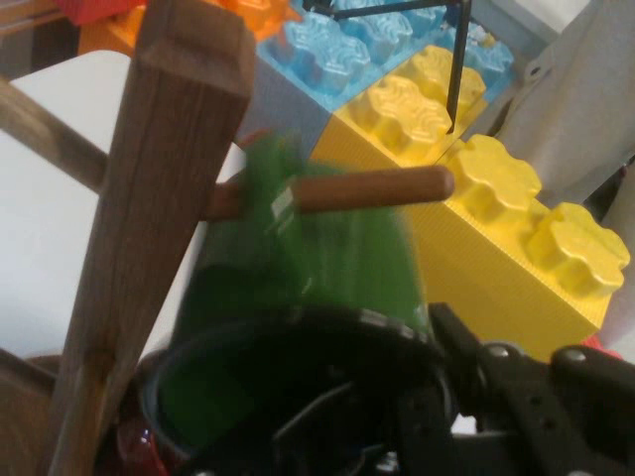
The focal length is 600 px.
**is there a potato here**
no

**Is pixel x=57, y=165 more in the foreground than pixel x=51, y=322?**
yes

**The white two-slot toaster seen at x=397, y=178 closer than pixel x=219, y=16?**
no white two-slot toaster visible

